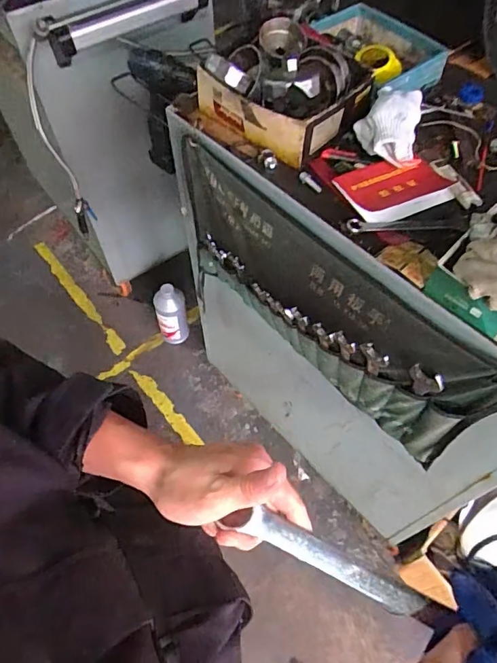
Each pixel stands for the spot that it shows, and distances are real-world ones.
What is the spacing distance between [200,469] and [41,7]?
1014 millimetres

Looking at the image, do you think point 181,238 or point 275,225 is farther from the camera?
point 181,238

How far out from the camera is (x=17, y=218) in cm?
232.1

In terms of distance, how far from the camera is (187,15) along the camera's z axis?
3.447 ft

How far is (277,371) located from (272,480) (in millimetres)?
770

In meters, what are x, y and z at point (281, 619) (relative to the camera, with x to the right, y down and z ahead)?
(0.085, 0.747, 1.229)

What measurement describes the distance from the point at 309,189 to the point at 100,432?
0.46m

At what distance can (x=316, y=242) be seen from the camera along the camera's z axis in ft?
2.06

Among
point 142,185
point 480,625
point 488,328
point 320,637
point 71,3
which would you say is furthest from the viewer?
point 142,185

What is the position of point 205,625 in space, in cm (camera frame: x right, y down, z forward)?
(-3.6, 24.4, 39.3)

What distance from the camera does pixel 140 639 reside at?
0.919 ft

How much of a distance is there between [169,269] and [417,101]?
1.11 metres

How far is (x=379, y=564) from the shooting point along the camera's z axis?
1271mm

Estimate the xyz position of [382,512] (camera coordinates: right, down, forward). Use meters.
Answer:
(0.286, 0.386, 1.013)

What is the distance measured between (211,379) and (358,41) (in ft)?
3.36

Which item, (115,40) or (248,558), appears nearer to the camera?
(115,40)

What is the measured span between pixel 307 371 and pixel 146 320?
0.88 m

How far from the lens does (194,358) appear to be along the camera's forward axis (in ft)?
5.35

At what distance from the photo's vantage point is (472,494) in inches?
28.68

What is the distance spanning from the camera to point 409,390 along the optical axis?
0.62m

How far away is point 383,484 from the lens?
978 mm

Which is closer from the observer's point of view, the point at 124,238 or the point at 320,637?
the point at 320,637

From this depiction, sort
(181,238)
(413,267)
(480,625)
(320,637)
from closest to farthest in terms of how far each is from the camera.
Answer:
(480,625) → (413,267) → (320,637) → (181,238)
